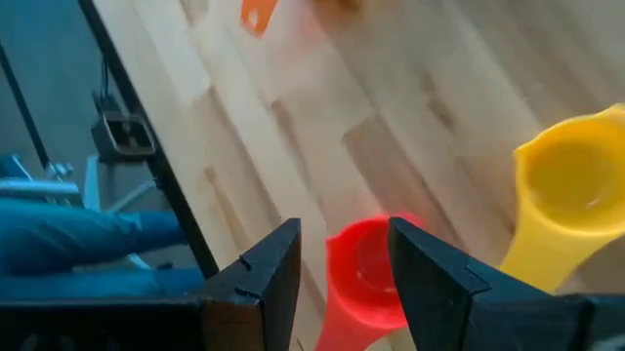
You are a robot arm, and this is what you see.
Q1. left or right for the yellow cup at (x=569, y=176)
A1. right

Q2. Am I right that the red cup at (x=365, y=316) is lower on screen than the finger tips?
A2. yes

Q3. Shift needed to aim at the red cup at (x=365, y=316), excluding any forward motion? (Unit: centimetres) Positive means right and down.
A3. [2.3, 12.3]

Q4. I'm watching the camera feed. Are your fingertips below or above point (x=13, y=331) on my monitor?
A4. above

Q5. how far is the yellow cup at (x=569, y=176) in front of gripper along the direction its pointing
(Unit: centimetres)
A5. 9.8

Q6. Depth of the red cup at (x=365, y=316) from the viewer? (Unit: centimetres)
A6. 23.3

